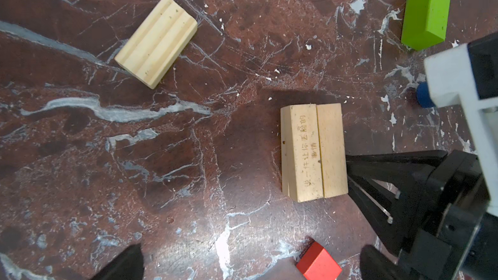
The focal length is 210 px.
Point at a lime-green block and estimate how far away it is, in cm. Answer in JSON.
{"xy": [427, 7], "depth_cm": 22.7}
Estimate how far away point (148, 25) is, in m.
0.16
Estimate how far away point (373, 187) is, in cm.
19.5
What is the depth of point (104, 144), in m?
0.16
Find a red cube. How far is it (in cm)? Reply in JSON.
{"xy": [317, 265], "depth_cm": 19.7}
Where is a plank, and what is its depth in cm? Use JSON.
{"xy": [160, 38], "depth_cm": 16.1}
